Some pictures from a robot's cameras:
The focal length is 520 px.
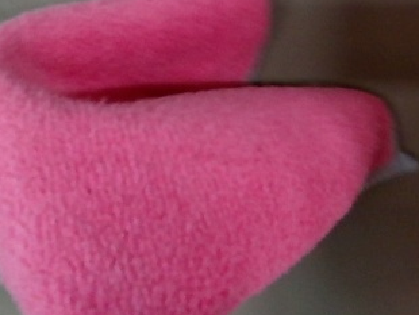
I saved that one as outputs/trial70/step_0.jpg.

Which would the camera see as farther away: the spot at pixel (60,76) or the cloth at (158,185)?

the spot at pixel (60,76)

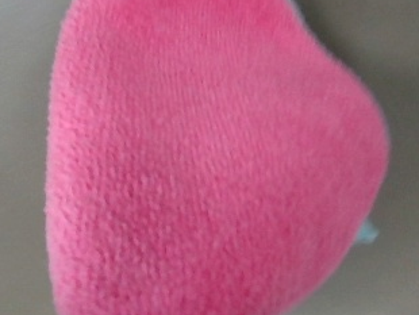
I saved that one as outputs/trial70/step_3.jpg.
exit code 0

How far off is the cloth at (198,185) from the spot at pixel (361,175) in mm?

59 millimetres

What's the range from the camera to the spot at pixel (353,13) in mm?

212 millimetres

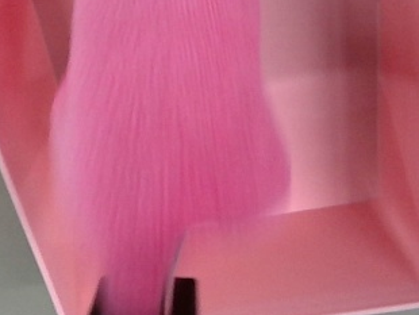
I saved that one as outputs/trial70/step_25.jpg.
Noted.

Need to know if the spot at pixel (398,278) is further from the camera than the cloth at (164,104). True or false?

true

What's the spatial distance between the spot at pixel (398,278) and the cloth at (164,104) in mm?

248 millimetres

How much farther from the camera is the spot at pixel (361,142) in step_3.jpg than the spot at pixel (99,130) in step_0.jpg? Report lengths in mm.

53 millimetres

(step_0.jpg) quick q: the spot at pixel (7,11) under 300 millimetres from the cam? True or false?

true

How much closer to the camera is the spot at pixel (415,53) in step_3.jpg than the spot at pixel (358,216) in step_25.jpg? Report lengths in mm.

183 millimetres

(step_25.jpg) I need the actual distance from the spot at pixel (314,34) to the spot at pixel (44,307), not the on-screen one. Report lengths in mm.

318 millimetres

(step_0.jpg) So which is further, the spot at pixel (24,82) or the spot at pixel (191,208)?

the spot at pixel (24,82)

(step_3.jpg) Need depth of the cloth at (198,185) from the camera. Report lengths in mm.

133 millimetres

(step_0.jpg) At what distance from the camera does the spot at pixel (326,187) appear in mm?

132 millimetres

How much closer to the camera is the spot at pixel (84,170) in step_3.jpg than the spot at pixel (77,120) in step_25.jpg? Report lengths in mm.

35 millimetres

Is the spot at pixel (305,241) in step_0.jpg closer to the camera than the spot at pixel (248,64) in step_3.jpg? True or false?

true

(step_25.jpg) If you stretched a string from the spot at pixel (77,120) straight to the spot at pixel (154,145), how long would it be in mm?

26 millimetres

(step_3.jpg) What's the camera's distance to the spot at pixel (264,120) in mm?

154 millimetres

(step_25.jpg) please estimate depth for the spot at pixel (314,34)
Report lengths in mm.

341 millimetres

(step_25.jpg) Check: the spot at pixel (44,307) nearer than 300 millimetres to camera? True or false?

false

